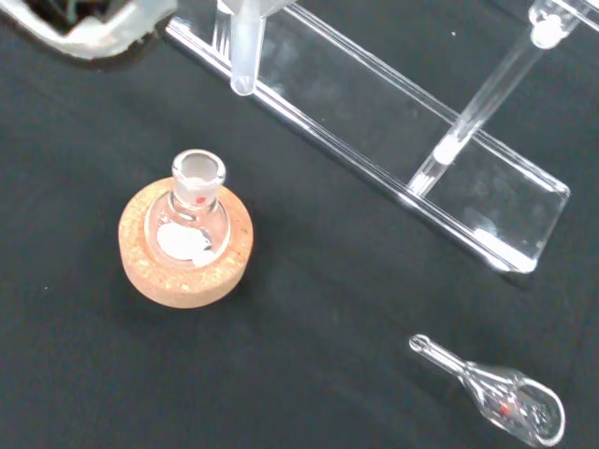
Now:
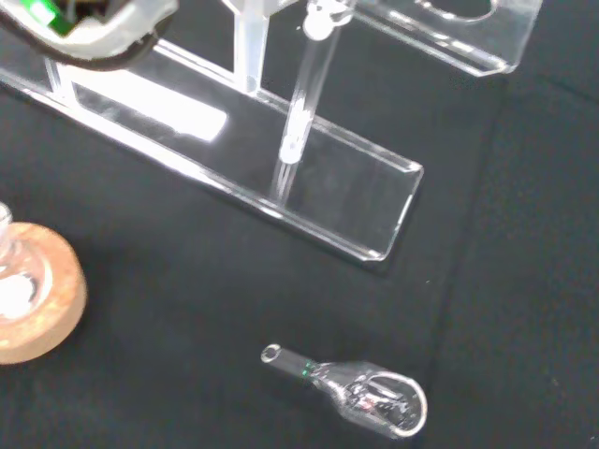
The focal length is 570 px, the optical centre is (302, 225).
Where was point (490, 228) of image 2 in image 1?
out of view
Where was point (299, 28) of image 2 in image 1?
[455, 35]
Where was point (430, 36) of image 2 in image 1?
out of view
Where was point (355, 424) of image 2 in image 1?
[494, 424]
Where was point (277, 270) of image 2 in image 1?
[423, 265]
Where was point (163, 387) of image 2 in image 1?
[314, 356]
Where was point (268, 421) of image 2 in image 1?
[409, 407]
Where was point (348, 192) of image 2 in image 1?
[495, 200]
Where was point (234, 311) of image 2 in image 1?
[382, 296]
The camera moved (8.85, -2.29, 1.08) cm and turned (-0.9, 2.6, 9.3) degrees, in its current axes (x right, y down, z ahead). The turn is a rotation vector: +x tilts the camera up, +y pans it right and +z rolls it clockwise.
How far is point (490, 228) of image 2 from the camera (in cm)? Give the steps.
Match in image 1: out of view, so can't triangulate
Estimated depth ≈ 45.4 cm
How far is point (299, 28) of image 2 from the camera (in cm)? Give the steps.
Match in image 1: (455, 35)
Lens distortion: small
Without the rotation = (455, 35) rotated by (0.9, -2.6, -9.3) degrees = (395, 7)
Disparity in x = 395 - 299 = 96 px
Pixels from centre = 395 - 302 = 93 px
Depth = (focal length × move right - pixels from centre × move ahead) / disparity = (570 × 8.85 - 93 × 1.08) / 96 = (5044.5 - 100.44) / 96 = 4944.06 / 96 = 51.5 cm
